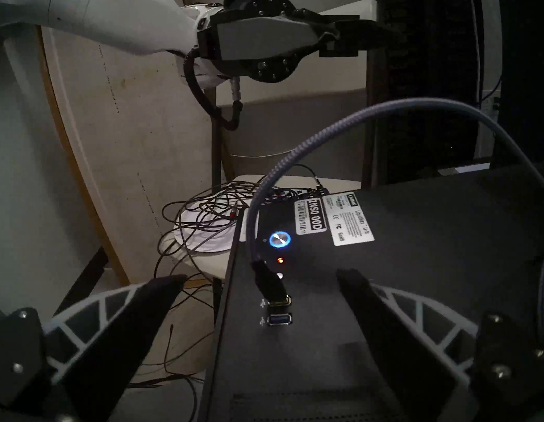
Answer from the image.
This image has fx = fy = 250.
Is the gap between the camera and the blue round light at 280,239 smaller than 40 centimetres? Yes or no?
Yes.
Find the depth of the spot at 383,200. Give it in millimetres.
Approx. 226 millimetres.
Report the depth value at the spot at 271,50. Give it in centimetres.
Approx. 15.3 centimetres.
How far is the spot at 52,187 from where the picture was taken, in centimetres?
Approx. 100.9 centimetres.
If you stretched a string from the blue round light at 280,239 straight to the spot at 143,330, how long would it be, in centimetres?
Approx. 14.2 centimetres.
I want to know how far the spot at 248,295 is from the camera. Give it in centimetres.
Approx. 17.2 centimetres.
